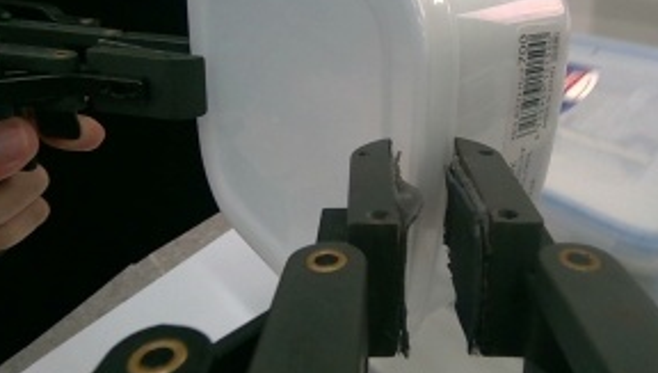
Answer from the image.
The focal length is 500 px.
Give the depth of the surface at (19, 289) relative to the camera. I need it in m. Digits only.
1.259
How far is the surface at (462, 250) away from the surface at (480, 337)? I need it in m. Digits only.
0.015
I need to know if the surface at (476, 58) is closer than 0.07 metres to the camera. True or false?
False
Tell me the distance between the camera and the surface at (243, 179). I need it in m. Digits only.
0.191
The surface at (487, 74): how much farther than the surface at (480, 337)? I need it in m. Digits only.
0.038
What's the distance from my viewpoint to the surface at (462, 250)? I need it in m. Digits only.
0.086
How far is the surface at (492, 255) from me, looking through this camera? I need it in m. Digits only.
0.074
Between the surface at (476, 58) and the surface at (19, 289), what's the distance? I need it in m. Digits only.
1.401
